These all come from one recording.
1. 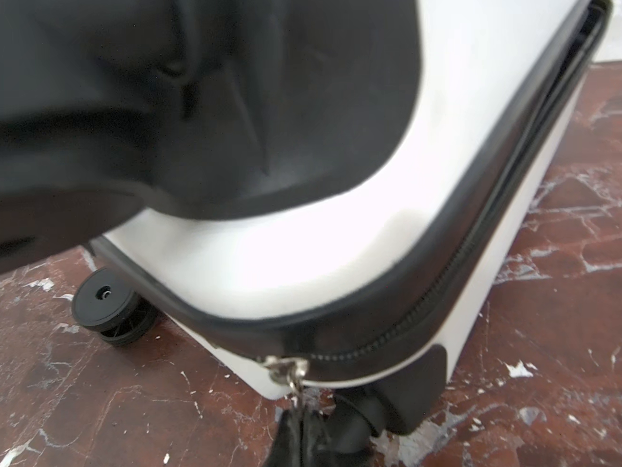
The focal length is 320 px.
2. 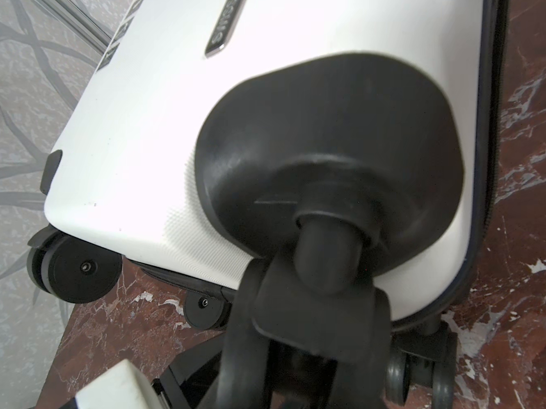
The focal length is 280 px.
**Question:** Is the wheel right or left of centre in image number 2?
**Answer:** Left.

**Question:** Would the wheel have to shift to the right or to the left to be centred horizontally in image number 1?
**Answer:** Right.

